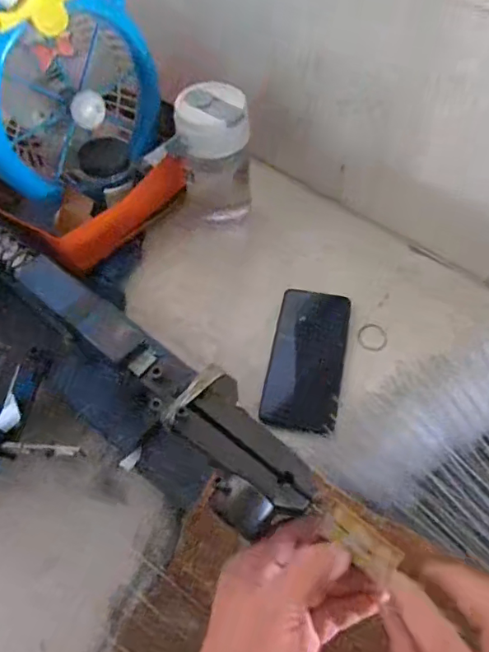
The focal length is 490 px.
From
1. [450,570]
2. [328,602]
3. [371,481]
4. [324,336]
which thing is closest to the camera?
[450,570]

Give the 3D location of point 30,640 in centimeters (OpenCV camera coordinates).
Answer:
(-17.8, 26.1, 40.4)

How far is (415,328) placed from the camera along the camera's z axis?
537 millimetres

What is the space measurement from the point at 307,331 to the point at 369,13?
1.056 feet

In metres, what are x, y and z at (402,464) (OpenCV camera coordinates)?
(0.130, 0.113, 0.397)

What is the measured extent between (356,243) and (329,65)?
199 mm

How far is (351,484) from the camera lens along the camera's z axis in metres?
0.41

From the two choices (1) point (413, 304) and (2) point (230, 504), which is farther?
(1) point (413, 304)

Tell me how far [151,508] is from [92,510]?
0.191 feet

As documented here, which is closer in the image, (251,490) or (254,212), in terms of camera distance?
(251,490)

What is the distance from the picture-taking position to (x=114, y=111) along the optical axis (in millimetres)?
636

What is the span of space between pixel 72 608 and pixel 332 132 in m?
0.56

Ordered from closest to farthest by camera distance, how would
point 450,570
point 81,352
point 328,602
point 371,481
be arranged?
point 450,570 < point 328,602 < point 371,481 < point 81,352

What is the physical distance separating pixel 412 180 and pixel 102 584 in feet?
1.68

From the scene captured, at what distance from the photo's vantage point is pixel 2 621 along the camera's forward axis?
41.2 cm

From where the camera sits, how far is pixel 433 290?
1.821ft

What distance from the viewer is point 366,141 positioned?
0.56 meters

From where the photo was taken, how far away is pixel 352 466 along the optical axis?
41.2 centimetres

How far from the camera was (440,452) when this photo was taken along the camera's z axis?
394mm

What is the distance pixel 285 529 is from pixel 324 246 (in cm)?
37.9

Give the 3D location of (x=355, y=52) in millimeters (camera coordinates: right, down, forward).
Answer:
(115, -285, 505)

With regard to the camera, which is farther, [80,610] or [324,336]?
[324,336]

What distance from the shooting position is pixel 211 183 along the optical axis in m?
0.61
